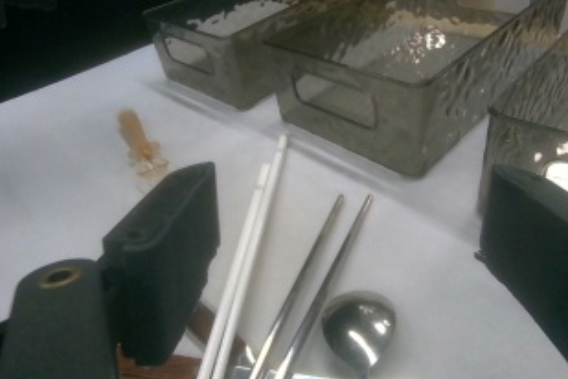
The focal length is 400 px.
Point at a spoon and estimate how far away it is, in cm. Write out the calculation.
Location: (359, 315)
Opposite edges: (335, 353), (389, 305)
Apparent size = √((389 − 335)² + (353 − 305)²) = 72 px
Physical size ≈ 3.6 cm
Distance from the camera = focal length × physical size / apparent size = 400 × 3.6 / 72 = 20.0 cm
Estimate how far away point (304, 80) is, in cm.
31.3
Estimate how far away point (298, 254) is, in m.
0.247
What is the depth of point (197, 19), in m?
0.483
